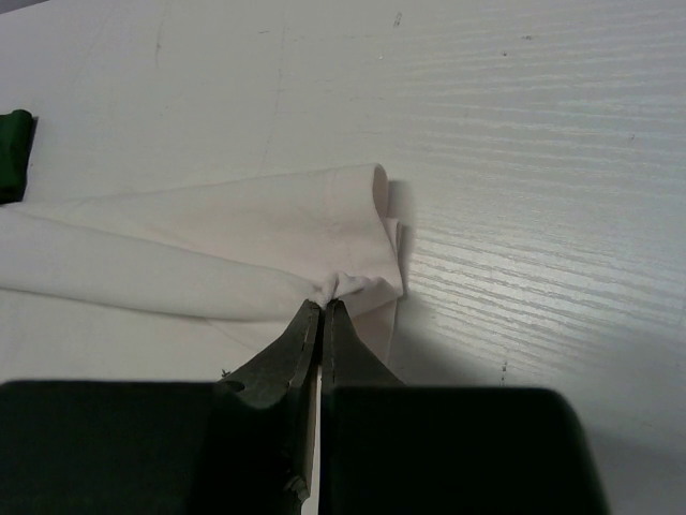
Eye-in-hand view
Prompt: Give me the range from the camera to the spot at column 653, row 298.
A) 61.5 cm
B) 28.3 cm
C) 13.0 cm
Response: C

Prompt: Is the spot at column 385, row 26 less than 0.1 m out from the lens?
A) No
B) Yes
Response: A

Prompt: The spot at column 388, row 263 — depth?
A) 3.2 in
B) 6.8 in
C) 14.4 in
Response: B

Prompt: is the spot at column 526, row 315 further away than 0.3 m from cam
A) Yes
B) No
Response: B

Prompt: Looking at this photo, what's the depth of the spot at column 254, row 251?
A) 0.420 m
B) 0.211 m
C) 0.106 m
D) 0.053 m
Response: B

